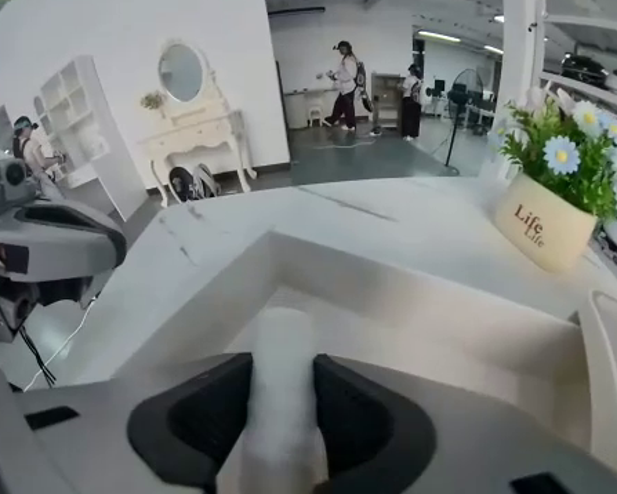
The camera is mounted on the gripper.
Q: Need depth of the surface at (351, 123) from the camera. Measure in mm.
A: 3530 millimetres
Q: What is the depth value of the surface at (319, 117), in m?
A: 4.03 metres
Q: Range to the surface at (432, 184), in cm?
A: 32 centimetres
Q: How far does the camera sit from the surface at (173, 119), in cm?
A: 167 centimetres
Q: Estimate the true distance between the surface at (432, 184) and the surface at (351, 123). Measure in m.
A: 3.93 metres
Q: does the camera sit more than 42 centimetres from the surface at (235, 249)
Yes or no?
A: No
